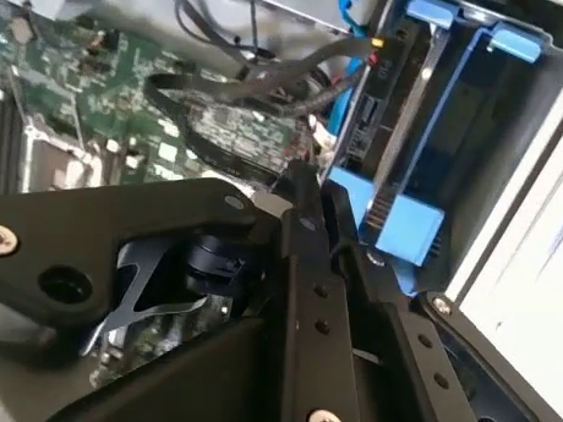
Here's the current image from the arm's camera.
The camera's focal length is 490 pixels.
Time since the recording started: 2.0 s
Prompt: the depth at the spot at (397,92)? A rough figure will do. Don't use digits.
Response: seven inches

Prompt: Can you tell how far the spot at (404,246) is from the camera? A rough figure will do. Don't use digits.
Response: eight inches

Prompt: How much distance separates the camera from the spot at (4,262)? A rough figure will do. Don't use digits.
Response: three inches

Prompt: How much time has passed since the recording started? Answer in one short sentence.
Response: 2.0 s have passed since the recording started.

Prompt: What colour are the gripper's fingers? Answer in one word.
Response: Black

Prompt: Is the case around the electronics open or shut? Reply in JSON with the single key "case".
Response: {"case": "open"}

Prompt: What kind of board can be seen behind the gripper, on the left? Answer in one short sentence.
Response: It is a green circuit board with many small components.

